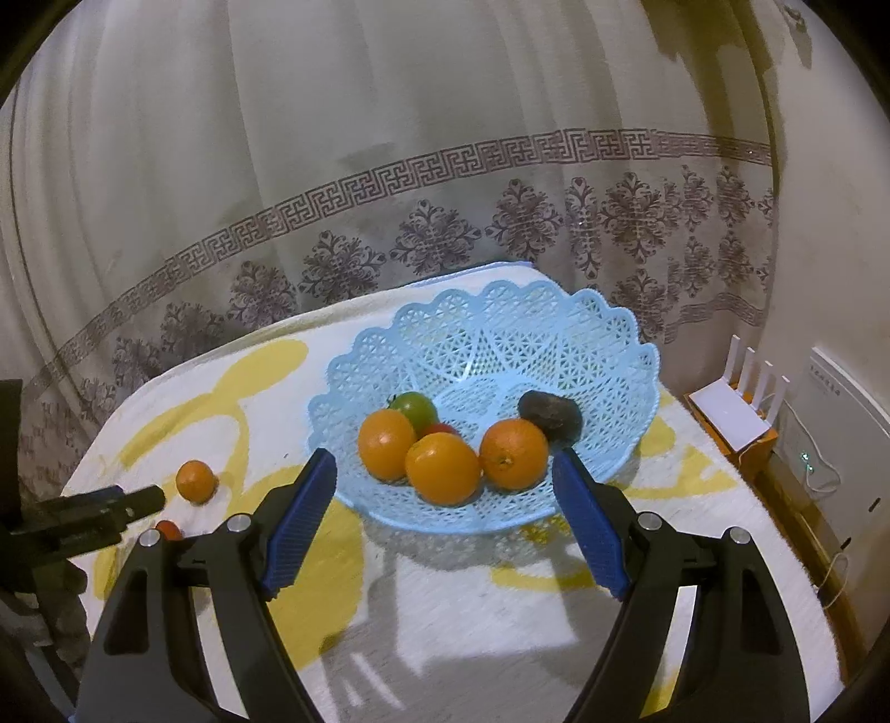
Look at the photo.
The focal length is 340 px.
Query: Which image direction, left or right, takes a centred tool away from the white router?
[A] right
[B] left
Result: B
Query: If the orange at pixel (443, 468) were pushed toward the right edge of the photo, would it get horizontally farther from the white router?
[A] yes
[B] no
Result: B
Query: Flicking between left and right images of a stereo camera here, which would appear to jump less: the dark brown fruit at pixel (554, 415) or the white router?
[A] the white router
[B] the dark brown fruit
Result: A
